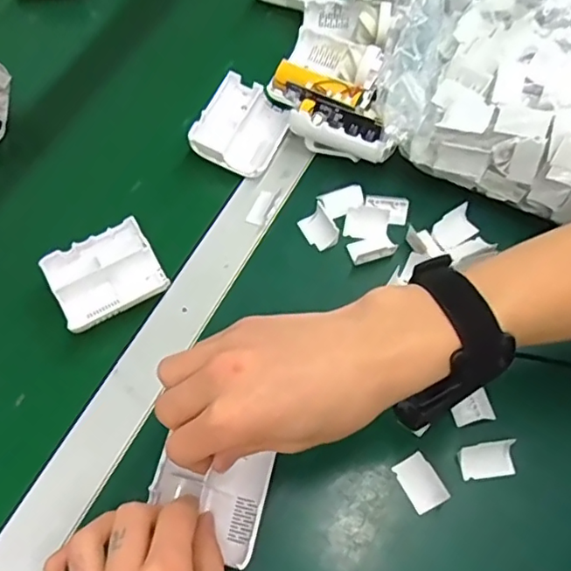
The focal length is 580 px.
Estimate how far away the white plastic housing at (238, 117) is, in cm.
48.9
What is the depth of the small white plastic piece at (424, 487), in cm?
35.5
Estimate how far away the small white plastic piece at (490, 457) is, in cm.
35.9
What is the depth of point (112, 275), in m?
0.427
